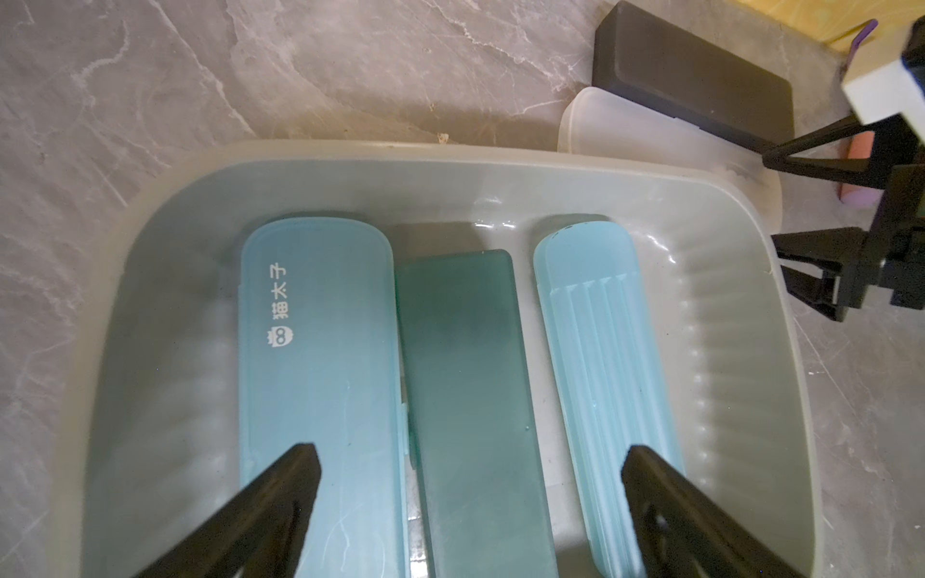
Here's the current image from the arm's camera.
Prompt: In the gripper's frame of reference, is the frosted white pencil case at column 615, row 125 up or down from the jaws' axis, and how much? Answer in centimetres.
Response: Up 7.4 centimetres.

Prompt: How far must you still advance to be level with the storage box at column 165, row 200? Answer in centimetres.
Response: 5.7 centimetres.

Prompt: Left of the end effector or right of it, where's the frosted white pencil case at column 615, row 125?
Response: Right.

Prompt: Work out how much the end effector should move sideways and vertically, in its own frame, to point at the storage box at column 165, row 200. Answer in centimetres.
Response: Left 11.1 centimetres, up 5.9 centimetres.

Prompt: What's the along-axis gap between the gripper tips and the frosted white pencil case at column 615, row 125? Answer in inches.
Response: 9.2 inches.

